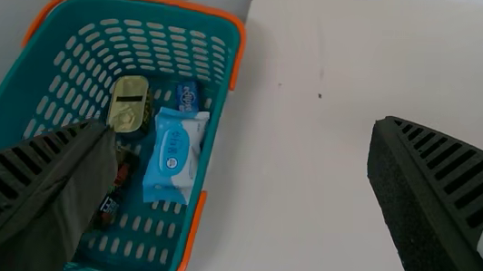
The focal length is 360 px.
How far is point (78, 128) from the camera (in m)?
0.106
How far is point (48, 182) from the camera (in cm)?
8.3
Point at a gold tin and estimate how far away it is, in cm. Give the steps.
Position in the image: (131, 103)
Opposite edges: (110, 105), (150, 105)
Apparent size = 150 − 110 = 40 px
Actual size ≈ 6.2 cm
Distance = focal length × actual size ÷ apparent size = 360 × 6.2 ÷ 40 = 55.8 cm
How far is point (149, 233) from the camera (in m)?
0.528
